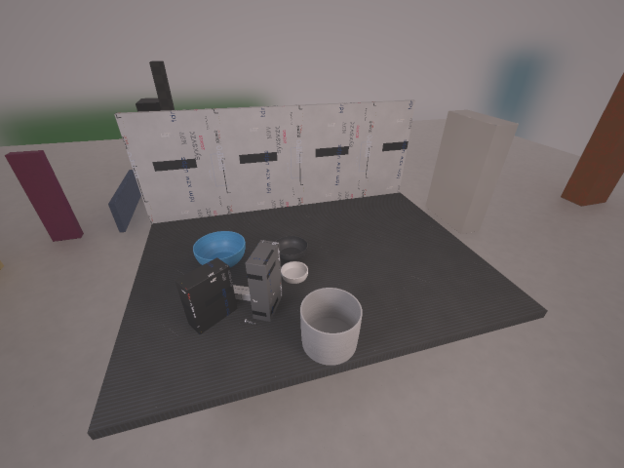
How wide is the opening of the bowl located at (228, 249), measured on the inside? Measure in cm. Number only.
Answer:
14.9
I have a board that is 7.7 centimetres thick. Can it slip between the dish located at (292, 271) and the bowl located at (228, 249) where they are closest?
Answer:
yep
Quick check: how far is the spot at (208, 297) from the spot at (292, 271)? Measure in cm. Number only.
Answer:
28.7
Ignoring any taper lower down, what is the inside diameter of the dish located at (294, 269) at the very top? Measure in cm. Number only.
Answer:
7.4
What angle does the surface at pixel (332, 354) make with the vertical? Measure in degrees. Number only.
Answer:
2
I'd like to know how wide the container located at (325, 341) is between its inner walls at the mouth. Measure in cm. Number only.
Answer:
12.8
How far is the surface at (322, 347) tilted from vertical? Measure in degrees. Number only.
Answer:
1
